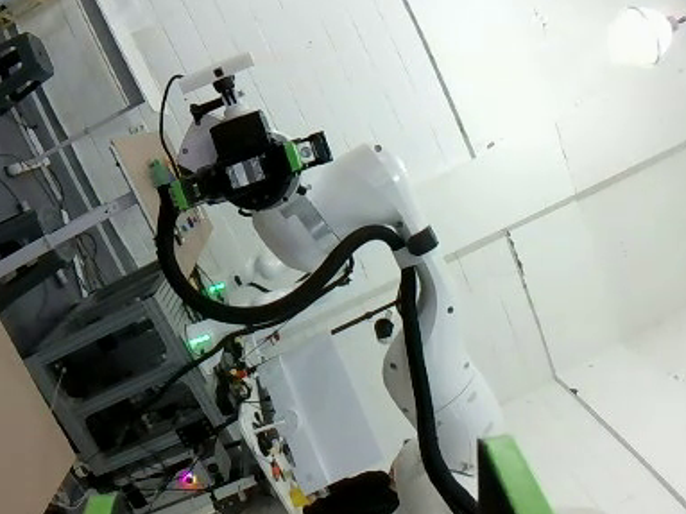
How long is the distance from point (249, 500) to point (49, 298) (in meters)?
1.487

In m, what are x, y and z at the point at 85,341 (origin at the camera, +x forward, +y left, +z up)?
(2.522, 1.063, -0.344)

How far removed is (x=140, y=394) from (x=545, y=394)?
117.85 inches

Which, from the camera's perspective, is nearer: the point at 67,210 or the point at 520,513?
the point at 520,513

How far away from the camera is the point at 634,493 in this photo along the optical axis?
10.642ft

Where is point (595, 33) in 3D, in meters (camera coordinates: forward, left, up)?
(3.980, -1.715, 1.501)

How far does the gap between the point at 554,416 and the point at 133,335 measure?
114.98 inches

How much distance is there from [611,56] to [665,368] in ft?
6.975

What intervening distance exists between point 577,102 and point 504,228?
99.3cm

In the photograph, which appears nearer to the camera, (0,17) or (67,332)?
(67,332)

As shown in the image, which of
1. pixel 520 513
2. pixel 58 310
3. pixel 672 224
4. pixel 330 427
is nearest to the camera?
pixel 520 513

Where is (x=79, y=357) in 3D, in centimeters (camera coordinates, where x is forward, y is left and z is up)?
(278.4, 120.4, -45.6)

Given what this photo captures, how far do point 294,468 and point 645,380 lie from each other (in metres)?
2.792

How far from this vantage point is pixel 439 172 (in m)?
4.225

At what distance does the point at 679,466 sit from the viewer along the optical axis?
3.247 meters

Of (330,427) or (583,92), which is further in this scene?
(583,92)

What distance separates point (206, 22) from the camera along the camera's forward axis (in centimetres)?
396.3

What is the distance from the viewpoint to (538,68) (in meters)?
4.050

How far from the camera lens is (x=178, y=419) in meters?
2.737

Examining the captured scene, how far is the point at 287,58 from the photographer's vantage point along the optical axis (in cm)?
403.4

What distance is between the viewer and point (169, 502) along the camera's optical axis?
2795 millimetres

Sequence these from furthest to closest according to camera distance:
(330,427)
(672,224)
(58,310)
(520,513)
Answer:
(672,224) → (58,310) → (330,427) → (520,513)

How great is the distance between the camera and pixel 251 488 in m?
2.799
